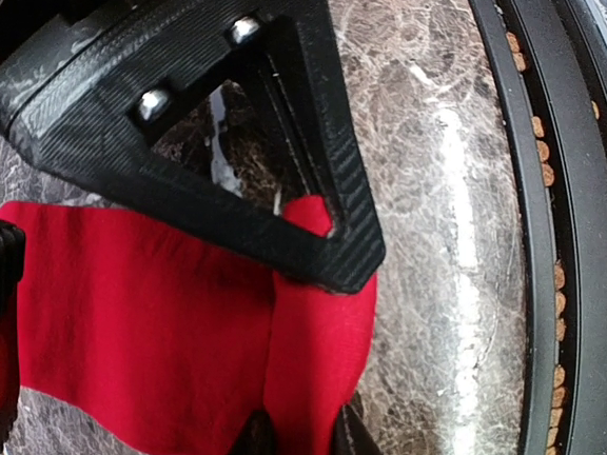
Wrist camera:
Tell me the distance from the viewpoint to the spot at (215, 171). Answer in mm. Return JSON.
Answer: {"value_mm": 117}
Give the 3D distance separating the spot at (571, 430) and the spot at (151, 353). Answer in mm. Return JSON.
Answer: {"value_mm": 142}
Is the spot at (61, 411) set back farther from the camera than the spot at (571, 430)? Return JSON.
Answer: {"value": true}
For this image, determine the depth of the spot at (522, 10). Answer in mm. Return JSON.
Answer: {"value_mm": 107}
